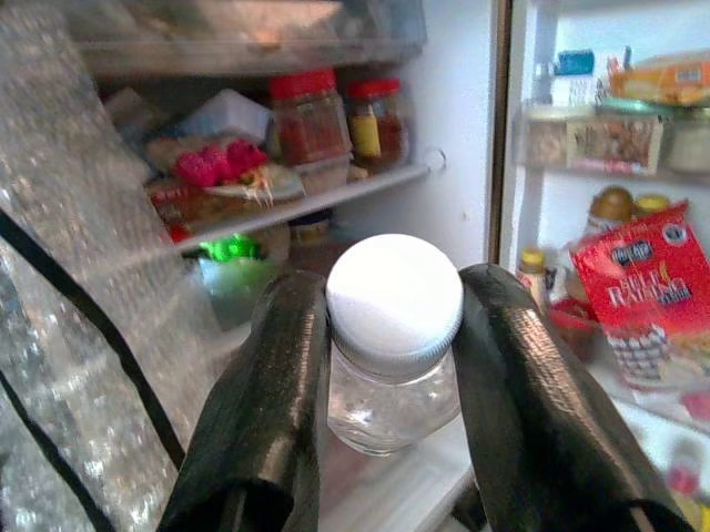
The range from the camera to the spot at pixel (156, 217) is 39.3 cm.
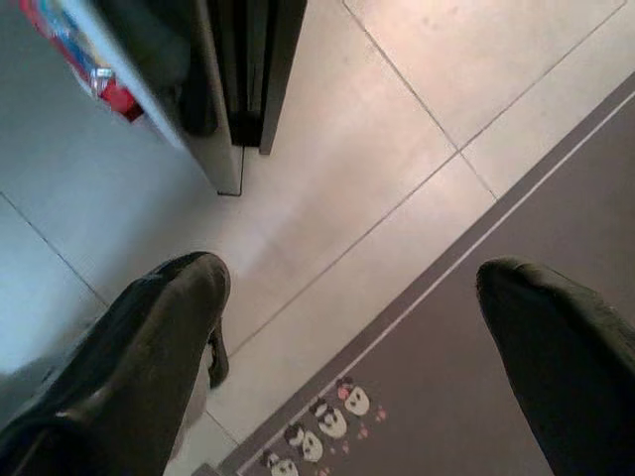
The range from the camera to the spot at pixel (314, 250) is 63.5 cm.
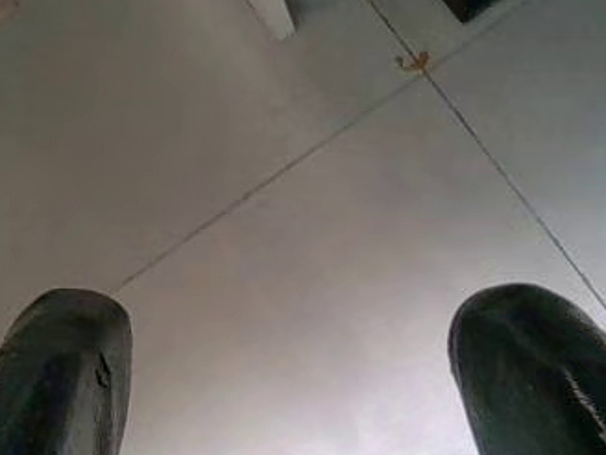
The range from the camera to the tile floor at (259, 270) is 66.9 cm.
